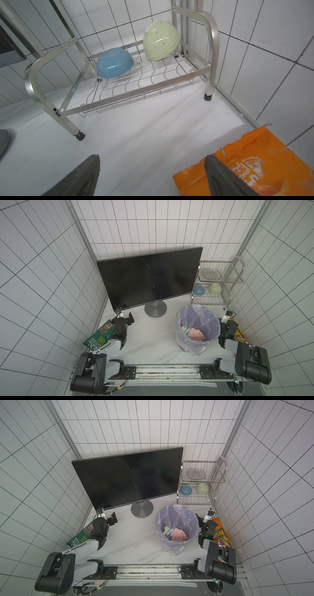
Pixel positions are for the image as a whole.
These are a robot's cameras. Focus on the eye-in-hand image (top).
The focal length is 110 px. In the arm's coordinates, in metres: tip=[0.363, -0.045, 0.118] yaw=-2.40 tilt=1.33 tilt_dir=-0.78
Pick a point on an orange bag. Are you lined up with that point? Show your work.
Orange bag: pixel (263, 161)
Going straight down, the gripper lands at: (167, 190)
Gap right in the image ~ 0.128 m
Gap up in the image ~ 0.018 m
Image right, in the arm's axes = (cos(yaw), sin(yaw)) = (cos(-2.40), sin(-2.40)) = (-0.737, -0.675)
Image up, in the arm's axes = (-sin(yaw), cos(yaw)) = (0.675, -0.737)
Move = gap right * image right + gap up * image up = 0.128 * (-0.737, -0.675) + 0.018 * (0.675, -0.737) = (-0.082, -0.100) m
Goal = tip + move = (0.363, -0.045) + (-0.082, -0.100) = (0.281, -0.145) m
Length of the move = sqrt((-0.082)**2 + (-0.100)**2) = 0.129 m
Lined up (within 0.02 m)? 0.129 >= 0.02, so no
